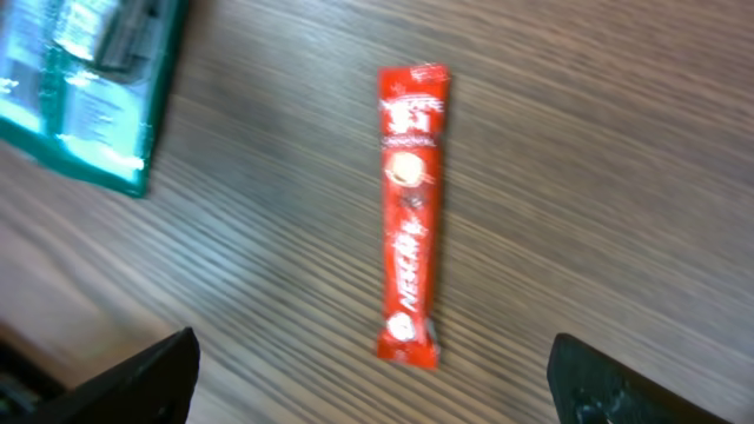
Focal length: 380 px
After rotating the picture half a turn, is the packet at (412, 86) on the right or left of the green glove pack? Format: JSON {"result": "left"}
If the green glove pack drifted to the right in the image, would it gain clearance from the packet at (412, 86)? Format: JSON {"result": "no"}
